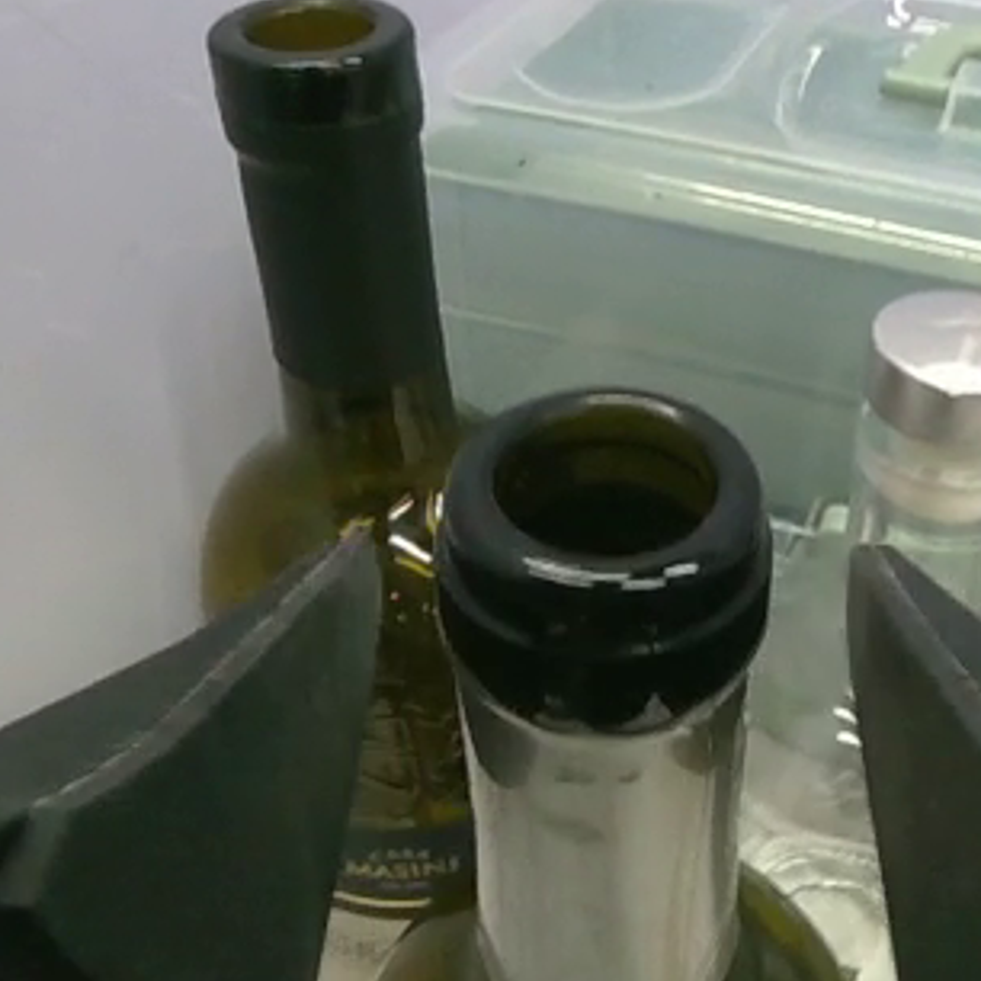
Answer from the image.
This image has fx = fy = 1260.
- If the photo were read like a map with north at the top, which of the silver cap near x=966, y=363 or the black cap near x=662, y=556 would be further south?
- the black cap
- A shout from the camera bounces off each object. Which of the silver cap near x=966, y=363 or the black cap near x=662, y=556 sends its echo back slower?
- the silver cap
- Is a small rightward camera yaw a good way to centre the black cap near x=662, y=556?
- yes
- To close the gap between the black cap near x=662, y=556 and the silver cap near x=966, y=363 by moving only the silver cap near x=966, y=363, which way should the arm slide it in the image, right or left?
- left
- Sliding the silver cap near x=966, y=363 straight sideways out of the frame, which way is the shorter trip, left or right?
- right
